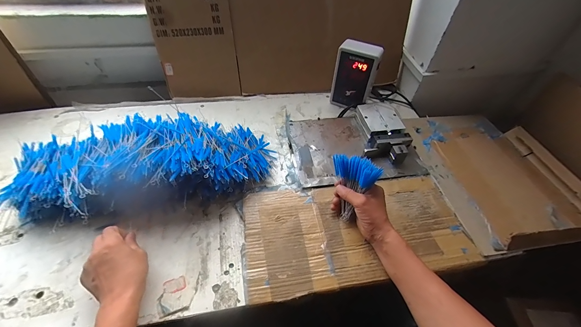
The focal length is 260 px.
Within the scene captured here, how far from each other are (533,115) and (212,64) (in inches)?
39.02

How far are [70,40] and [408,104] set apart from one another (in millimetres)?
1022

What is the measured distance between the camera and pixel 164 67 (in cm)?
77.1

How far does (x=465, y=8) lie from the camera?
0.63 m

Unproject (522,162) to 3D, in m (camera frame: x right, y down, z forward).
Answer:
(0.637, -0.003, 0.700)

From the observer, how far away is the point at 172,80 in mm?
788

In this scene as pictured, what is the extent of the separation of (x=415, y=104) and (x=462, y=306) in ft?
3.04

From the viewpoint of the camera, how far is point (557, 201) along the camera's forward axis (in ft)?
2.03

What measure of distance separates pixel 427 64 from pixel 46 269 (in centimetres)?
99.3

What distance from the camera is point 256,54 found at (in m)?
0.79

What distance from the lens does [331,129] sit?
71.8cm

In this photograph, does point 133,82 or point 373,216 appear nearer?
point 373,216

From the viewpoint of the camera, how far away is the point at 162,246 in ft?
1.62

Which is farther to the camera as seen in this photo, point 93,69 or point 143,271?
point 93,69

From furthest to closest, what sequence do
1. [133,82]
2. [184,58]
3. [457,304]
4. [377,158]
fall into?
[133,82]
[184,58]
[377,158]
[457,304]

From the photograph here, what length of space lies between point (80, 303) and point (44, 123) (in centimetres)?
55.5

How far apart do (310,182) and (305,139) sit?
14.2cm

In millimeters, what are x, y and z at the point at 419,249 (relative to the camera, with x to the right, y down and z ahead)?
(261, 174, 515)

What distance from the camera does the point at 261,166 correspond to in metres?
0.58

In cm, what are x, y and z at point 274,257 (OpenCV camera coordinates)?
(-3.1, 17.9, 48.5)

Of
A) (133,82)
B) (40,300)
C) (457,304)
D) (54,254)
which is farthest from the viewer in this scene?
(133,82)

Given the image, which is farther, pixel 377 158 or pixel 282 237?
pixel 377 158

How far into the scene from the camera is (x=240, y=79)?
2.640 ft
